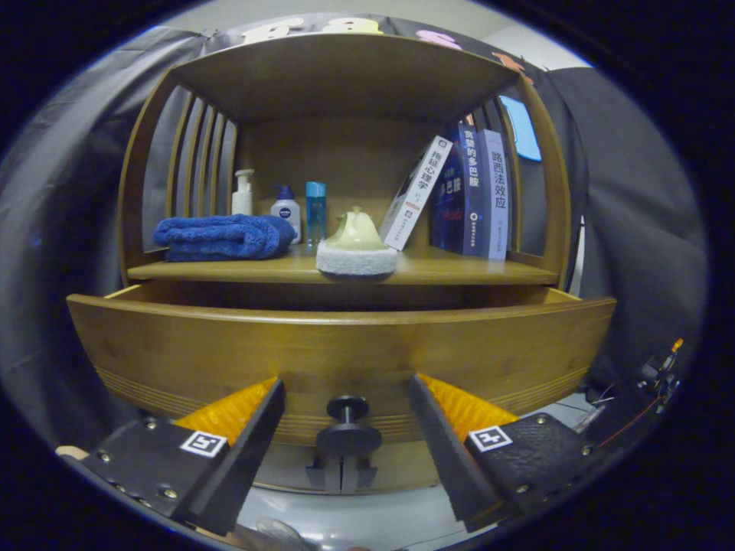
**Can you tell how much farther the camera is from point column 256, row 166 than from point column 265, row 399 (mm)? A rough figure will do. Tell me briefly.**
Around 403mm, I think.

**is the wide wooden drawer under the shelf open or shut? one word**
Open

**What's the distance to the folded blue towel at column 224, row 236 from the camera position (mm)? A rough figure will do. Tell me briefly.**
About 258mm from the camera.

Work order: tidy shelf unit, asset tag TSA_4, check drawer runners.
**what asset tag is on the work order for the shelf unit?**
The asset tag is TSA_4.

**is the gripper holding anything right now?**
No, the jaws are apart with nothing held between them.

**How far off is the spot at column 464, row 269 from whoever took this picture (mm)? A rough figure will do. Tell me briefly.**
The depth is 256mm.

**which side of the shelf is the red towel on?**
The towel is on the left side of the shelf, but it's blue, not red.

